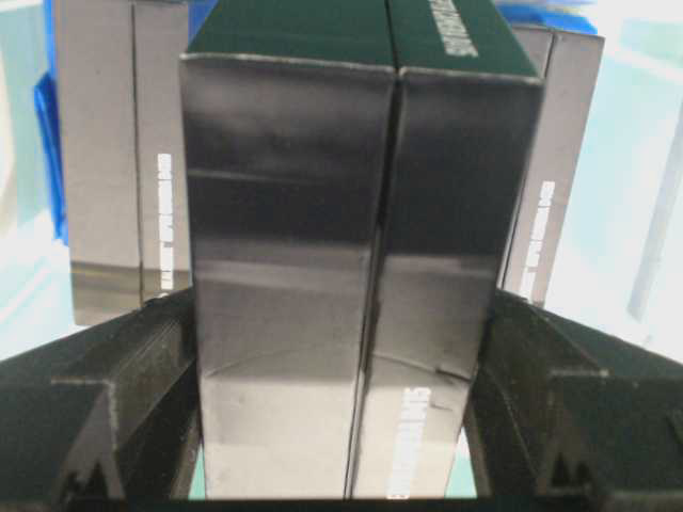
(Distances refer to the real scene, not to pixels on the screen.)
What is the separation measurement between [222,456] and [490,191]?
0.075 meters

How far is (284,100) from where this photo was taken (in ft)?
0.316

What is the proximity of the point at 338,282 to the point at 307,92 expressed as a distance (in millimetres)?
33

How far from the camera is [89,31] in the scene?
0.267 m

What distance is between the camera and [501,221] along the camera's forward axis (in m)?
0.110

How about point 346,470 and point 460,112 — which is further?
point 346,470

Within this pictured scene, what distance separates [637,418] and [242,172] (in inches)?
2.45

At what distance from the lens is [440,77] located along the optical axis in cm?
9.6

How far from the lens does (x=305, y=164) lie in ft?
0.334

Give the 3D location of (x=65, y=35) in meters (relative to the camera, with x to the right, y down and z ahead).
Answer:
(-0.105, -0.089, 0.267)

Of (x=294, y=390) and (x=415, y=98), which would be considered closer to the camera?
(x=415, y=98)

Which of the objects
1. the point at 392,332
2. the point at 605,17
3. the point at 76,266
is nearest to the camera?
the point at 392,332

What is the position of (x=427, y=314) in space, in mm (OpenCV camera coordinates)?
(16, 8, 120)

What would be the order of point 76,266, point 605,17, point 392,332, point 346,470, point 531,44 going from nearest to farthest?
point 392,332
point 346,470
point 531,44
point 76,266
point 605,17

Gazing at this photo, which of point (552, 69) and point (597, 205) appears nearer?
point (552, 69)

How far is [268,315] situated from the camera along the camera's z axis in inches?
4.65

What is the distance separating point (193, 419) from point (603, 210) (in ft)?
1.064

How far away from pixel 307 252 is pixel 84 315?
227 millimetres

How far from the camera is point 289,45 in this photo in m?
0.098

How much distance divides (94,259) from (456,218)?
22.8cm

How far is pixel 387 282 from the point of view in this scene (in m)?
0.116

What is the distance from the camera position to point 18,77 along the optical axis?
0.319 metres

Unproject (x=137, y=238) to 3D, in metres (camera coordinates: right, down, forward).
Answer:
(-0.086, -0.012, 0.298)
